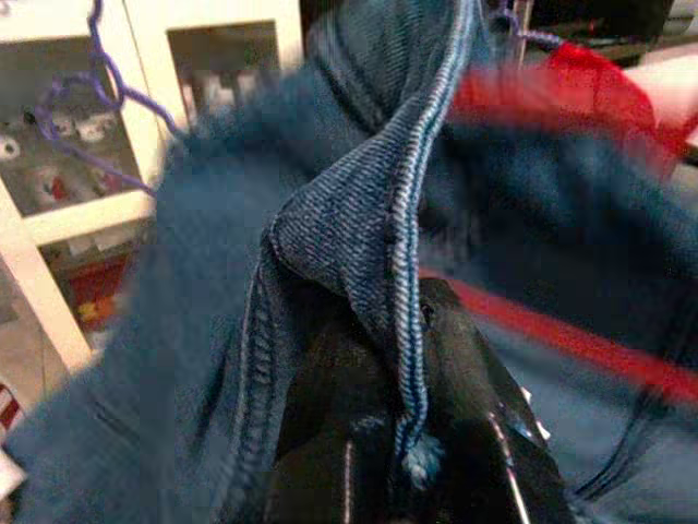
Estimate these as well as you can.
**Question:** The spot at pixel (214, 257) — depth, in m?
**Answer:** Somewhere near 0.113 meters.

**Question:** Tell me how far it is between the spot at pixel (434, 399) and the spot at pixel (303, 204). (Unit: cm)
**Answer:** It's about 3.8 centimeters.

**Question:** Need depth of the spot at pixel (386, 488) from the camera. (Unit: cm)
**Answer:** Its depth is about 5.8 centimeters.

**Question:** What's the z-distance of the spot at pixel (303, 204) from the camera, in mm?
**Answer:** Close to 77 millimeters.

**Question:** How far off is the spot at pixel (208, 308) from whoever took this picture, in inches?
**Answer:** That's 4.4 inches.

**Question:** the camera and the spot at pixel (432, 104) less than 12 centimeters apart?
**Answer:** yes

